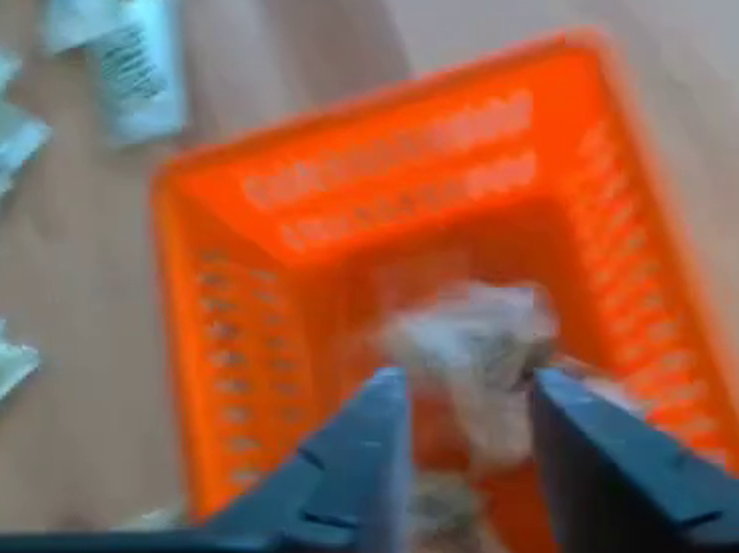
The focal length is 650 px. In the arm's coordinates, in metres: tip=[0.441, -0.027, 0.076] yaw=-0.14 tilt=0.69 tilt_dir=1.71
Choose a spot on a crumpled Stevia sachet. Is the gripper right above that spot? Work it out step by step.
Crumpled Stevia sachet: at (470, 348)
Going straight down, the gripper lands at: (513, 428)
Offset right in the image ≈ -0.009 m
Offset up in the image ≈ 0.020 m
Image right, in the arm's axes = (cos(yaw), sin(yaw)) = (cos(-0.14), sin(-0.14)) = (0.990, -0.140)
Image up, in the arm's axes = (-sin(yaw), cos(yaw)) = (0.140, 0.990)
Move = offset right · image right + offset up · image up = -0.009 · (0.990, -0.140) + 0.020 · (0.140, 0.990) = (-0.006, 0.021) m
Target = tip + move = (0.441, -0.027) + (-0.006, 0.021) = (0.435, -0.006) m
Distance to move = √((-0.006)² + 0.021²) = 0.022 m
Lined up (within 0.02 m)? 0.022 ≥ 0.02, so no
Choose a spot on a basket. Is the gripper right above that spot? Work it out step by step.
Basket: at (368, 144)
Going straight down, the gripper lands at: (513, 428)
Offset right in the image ≈ -0.030 m
Offset up in the image ≈ 0.068 m
Image right, in the arm's axes = (cos(yaw), sin(yaw)) = (cos(-0.14), sin(-0.14)) = (0.990, -0.140)
Image up, in the arm's axes = (-sin(yaw), cos(yaw)) = (0.140, 0.990)
Move = offset right · image right + offset up · image up = -0.030 · (0.990, -0.140) + 0.068 · (0.140, 0.990) = (-0.020, 0.072) m
Target = tip + move = (0.441, -0.027) + (-0.020, 0.072) = (0.421, 0.045) m
Distance to move = √((-0.020)² + 0.072²) = 0.075 m
Lined up (within 0.02 m)? 0.075 ≥ 0.02, so no
